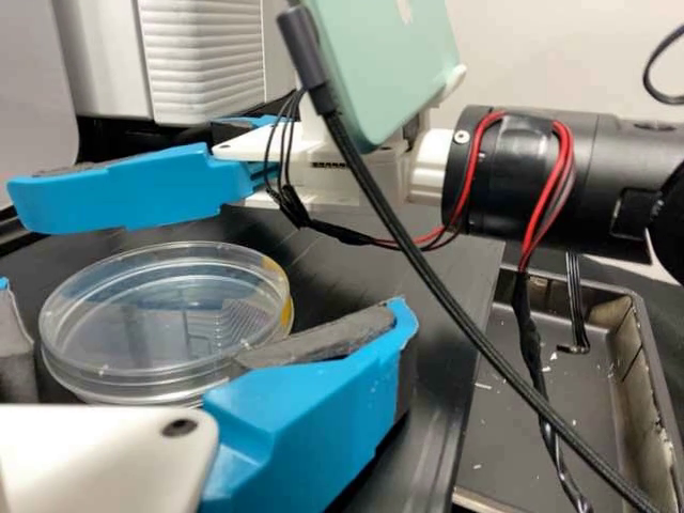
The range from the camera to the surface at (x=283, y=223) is 30.5 centimeters.
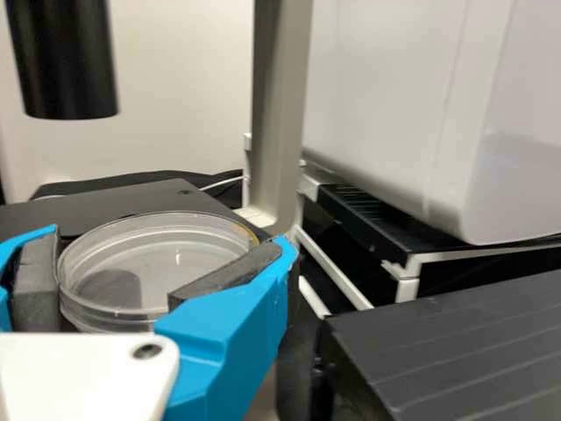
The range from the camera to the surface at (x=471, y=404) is 16.9 centimeters.
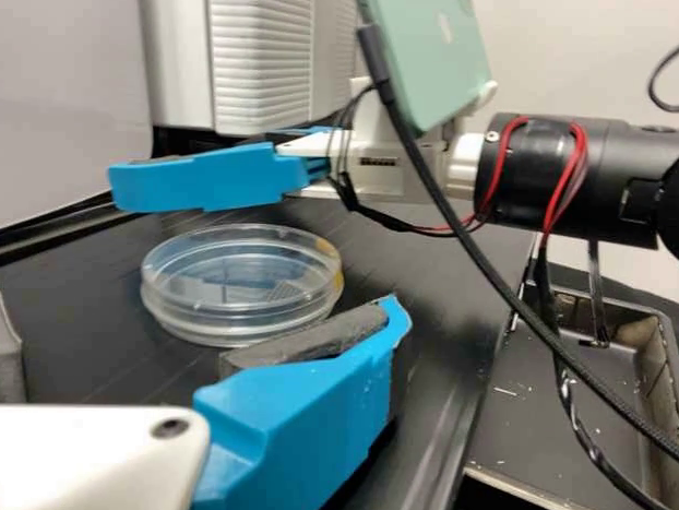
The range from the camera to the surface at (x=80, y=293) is 23.2 centimeters.
